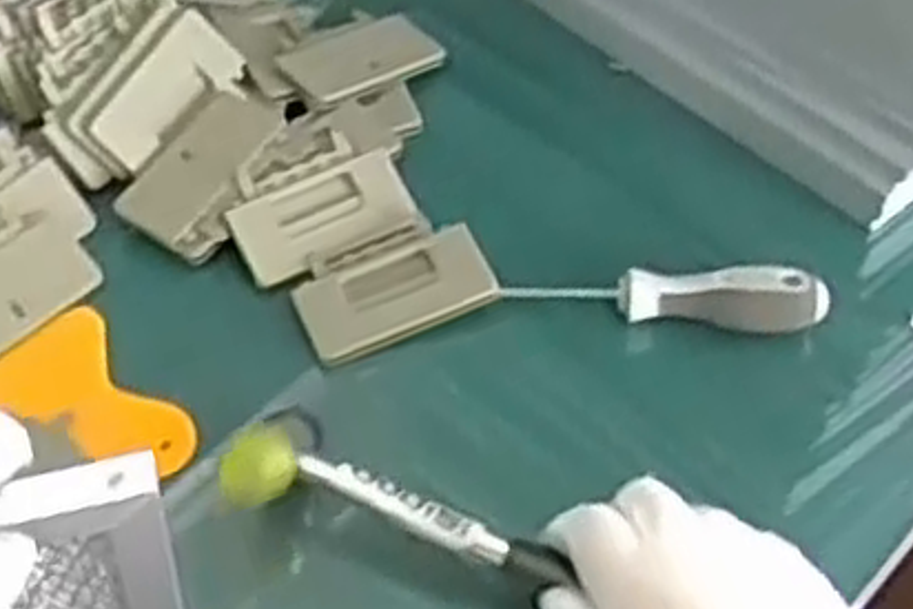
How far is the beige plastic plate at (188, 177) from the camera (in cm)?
70.5
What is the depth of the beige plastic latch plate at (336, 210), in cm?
68.5
